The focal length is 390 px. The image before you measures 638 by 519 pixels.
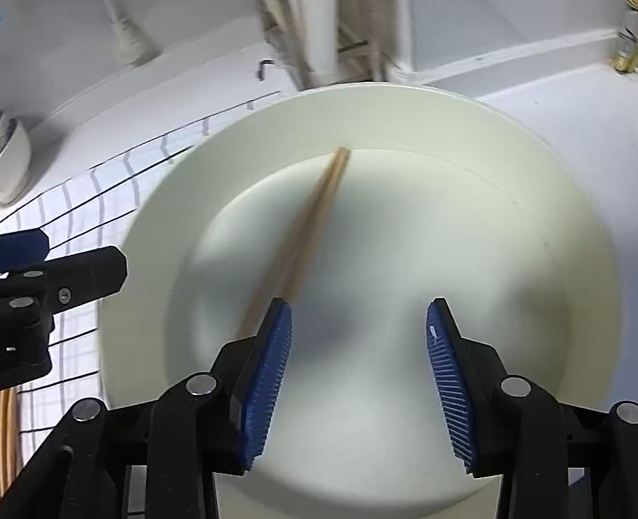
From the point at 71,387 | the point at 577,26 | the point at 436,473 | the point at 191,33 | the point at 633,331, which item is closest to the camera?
the point at 436,473

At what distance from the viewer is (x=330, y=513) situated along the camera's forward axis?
0.588ft

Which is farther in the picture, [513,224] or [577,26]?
[577,26]

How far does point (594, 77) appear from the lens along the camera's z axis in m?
0.335

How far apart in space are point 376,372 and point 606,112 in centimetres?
35.1

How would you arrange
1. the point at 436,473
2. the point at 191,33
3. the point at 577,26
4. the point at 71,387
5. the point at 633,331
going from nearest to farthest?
the point at 436,473 < the point at 633,331 < the point at 71,387 < the point at 577,26 < the point at 191,33

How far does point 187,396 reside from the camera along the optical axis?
76 millimetres

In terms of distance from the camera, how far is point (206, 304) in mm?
263

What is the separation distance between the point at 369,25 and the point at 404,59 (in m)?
0.045

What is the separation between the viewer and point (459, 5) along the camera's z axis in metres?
0.271

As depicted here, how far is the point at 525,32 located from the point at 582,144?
130mm

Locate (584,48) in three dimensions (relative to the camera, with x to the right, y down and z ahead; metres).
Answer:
(0.299, -0.235, 0.322)

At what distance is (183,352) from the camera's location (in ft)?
0.812

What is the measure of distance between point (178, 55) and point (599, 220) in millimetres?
535

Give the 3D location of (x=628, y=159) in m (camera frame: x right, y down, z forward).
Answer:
(0.286, -0.086, 0.272)

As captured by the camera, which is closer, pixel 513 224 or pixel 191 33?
pixel 513 224

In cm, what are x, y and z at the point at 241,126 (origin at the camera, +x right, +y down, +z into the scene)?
(-5.8, -9.5, 27.1)

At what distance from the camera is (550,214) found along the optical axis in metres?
0.217

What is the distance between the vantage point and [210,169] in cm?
27.7

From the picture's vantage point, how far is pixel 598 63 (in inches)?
13.46

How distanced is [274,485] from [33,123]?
0.602 m

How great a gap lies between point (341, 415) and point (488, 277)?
0.122 m

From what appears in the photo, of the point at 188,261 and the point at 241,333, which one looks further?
the point at 188,261
